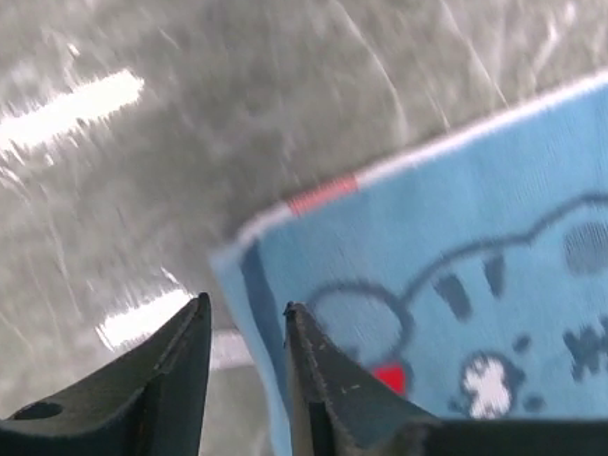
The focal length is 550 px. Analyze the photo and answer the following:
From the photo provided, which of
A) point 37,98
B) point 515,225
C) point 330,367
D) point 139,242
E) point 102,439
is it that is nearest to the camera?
point 102,439

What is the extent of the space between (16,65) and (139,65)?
41mm

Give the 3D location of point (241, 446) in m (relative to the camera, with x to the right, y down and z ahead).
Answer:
(-0.029, 0.099, 0.242)

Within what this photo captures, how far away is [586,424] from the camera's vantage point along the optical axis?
3.5 cm

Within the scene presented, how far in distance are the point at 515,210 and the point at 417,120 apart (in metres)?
0.061

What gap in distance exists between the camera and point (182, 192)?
0.206m

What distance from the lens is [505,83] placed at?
22.3cm

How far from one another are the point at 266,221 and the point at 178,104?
5.6 cm

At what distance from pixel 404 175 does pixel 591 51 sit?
0.295 feet

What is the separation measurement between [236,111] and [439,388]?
0.514 feet

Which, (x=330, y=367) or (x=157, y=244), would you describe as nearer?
(x=330, y=367)

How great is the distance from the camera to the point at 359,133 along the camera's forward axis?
0.706 feet

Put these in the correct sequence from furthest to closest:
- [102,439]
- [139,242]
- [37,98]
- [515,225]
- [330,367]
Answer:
1. [515,225]
2. [139,242]
3. [37,98]
4. [330,367]
5. [102,439]

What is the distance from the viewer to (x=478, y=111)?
224mm

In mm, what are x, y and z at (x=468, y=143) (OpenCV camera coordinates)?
(66, -34, 226)

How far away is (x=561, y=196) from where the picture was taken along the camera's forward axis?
0.242 meters

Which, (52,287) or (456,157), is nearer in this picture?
(52,287)

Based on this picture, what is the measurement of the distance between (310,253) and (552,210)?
0.108 meters

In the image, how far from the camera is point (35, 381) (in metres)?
0.213

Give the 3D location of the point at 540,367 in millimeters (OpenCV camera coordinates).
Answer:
(113, 67, 265)

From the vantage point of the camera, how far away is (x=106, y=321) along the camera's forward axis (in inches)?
8.36

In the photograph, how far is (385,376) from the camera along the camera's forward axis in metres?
0.248
